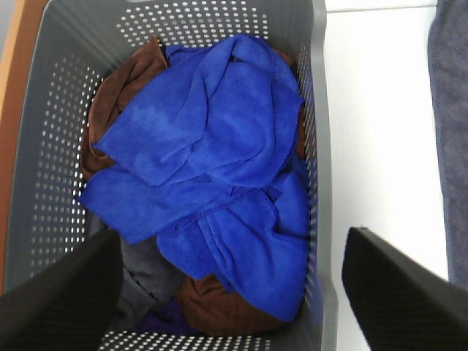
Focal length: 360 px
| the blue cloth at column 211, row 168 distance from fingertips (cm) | 27.0 |
